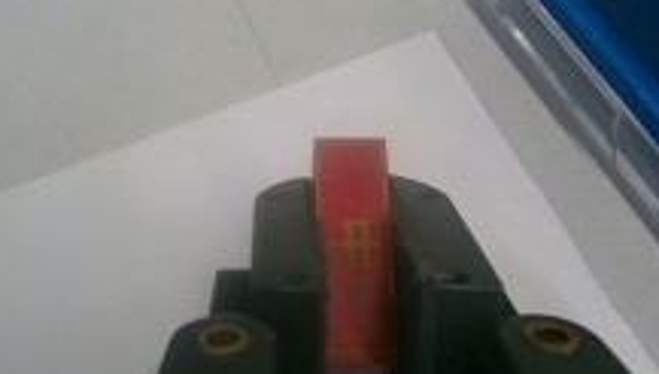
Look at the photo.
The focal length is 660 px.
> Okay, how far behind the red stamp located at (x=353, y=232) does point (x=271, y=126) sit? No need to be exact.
6 cm
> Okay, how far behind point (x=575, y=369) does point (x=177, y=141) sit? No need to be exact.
8 cm
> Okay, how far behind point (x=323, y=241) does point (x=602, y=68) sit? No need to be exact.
5 cm
